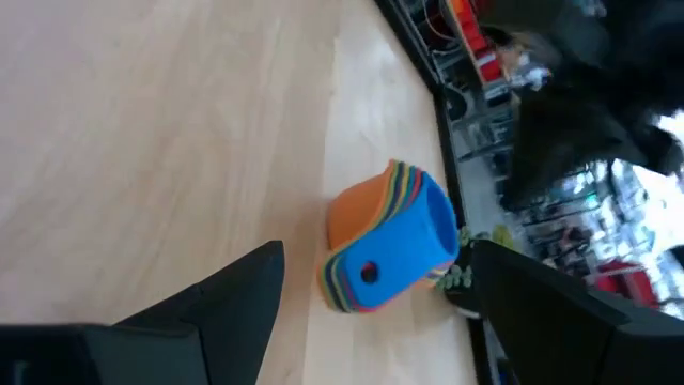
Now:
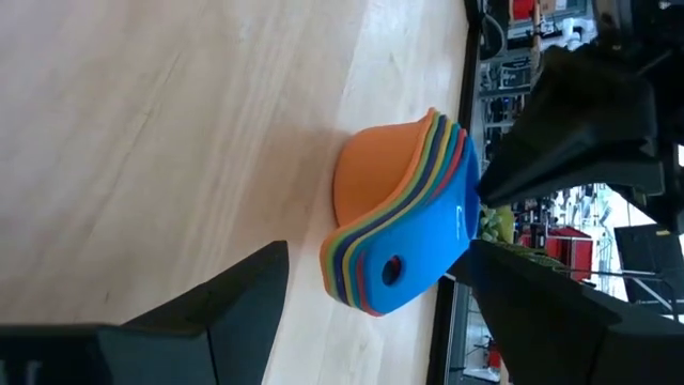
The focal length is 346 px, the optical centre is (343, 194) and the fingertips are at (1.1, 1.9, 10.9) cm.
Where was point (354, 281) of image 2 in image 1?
[342, 287]
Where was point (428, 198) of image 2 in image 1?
[393, 216]
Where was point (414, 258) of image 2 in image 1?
[387, 261]
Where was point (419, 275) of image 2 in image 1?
[396, 275]
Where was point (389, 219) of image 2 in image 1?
[361, 236]
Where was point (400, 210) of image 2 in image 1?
[368, 232]
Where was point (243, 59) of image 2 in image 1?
[237, 156]
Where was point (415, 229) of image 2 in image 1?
[382, 238]
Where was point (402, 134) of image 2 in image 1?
[372, 183]
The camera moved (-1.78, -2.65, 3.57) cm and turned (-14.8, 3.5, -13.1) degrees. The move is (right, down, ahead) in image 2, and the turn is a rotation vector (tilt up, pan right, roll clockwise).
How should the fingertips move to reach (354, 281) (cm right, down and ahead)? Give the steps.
Match in image 1: (342, 287)
Lens distortion: small
With the camera's turn undone = (342, 287) rotated by (14.8, -3.5, 13.1) degrees = (311, 191)
Parallax in y = 191 − 281 = -90 px
Pixels from centre = 191 − 194 = -3 px
Depth = (focal length × move down − pixels from centre × move ahead) ÷ parallax = (346 × (-2.65) − (-3) × 3.57) ÷ (-90) = (-916.9 − (-10.71)) ÷ (-90) = -906.19 ÷ (-90) = 10.1 cm
Right of the camera = (x − centre x) × depth ÷ focal length = (354 − 343) × 10.1 ÷ 346 = 0.3 cm
Down from the camera = (y − centre y) × depth ÷ focal length = (281 − 194) × 10.1 ÷ 346 = 2.5 cm
From the fingertips = (right, down, depth) − fingertips = (0.3, 2.5, 10.1) − (1.1, 1.9, 10.9) = (-0.8, 0.6, -0.8) cm
Between the fingers? yes
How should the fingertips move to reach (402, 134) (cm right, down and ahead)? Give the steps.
Match in image 1: (372, 183)
Lens distortion: small
With the camera's turn undone = (372, 183) rotated by (14.8, -3.5, 13.1) degrees = (364, 97)
Parallax in x = 364 − 402 = -38 px
Pixels from centre = 364 − 343 = 21 px
Depth = (focal length × move right − pixels from centre × move ahead) ÷ parallax = (346 × (-1.78) − 21 × 3.57) ÷ (-38) = (-615.88 − 74.97) ÷ (-38) = -690.85 ÷ (-38) = 18.2 cm
Right of the camera = (x − centre x) × depth ÷ focal length = (402 − 343) × 18.2 ÷ 346 = 3.1 cm
Down from the camera = (y − centre y) × depth ÷ focal length = (134 − 194) × 18.2 ÷ 346 = -3.2 cm
From the fingertips = (right, down, depth) − fingertips = (3.1, -3.2, 18.2) − (1.1, 1.9, 10.9) = (2.0, -5.1, 7.3) cm
Between the fingers? no
